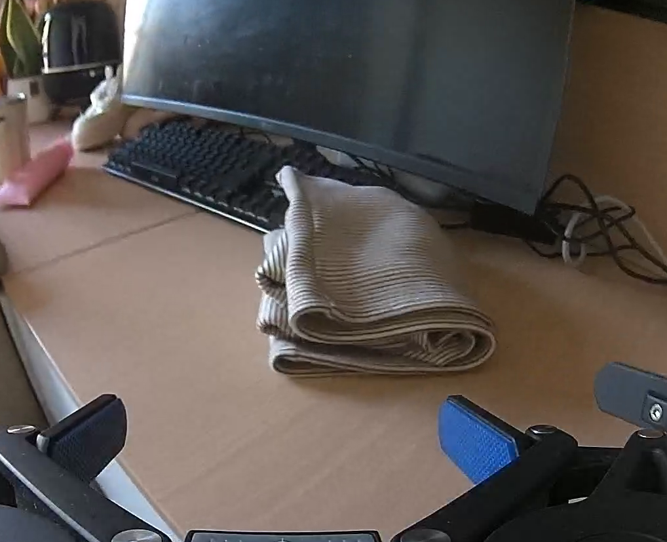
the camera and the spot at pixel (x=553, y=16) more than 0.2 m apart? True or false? True
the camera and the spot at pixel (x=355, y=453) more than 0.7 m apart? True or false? False
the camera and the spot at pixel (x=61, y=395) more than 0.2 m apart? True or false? True
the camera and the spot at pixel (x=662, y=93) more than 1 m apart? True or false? False
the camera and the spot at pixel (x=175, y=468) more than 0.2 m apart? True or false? True
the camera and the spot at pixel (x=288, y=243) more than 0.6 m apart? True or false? False
